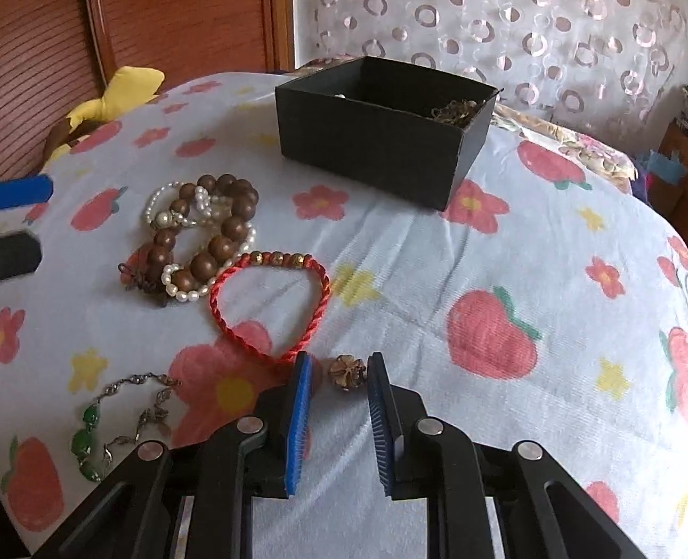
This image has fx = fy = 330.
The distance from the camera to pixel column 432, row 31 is 1474 millimetres.
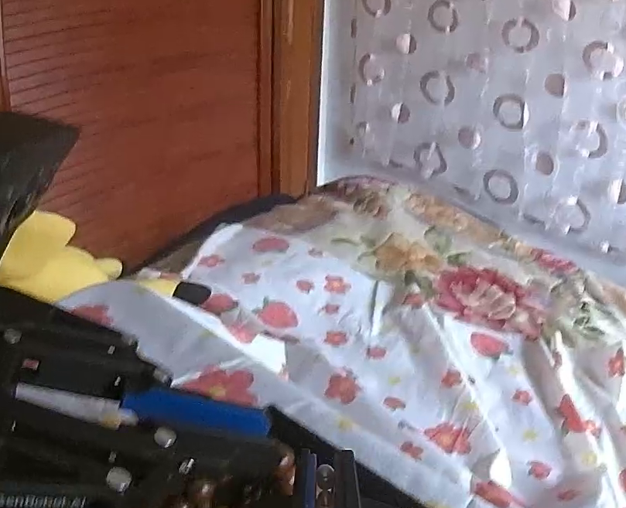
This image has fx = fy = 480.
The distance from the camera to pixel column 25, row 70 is 710 millimetres.
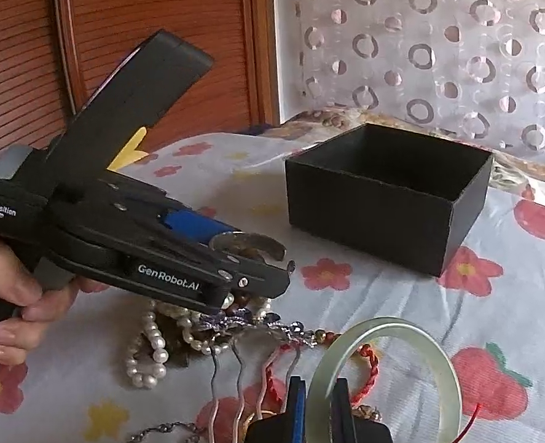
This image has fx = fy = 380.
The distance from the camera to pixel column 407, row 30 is 1791 millimetres.
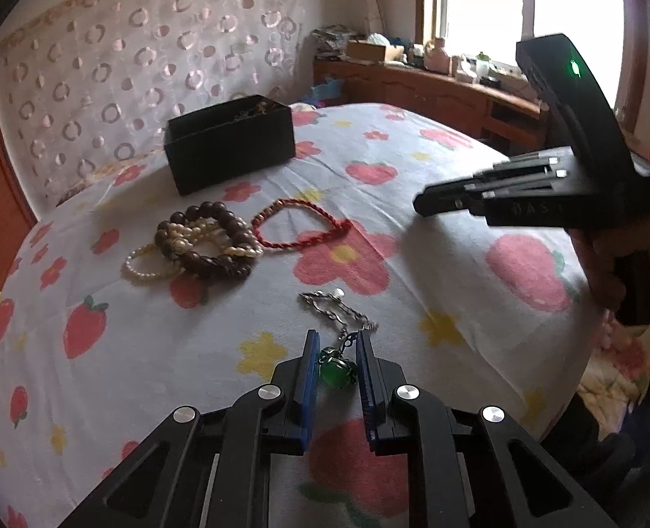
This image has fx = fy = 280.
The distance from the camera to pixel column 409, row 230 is 191 millimetres.
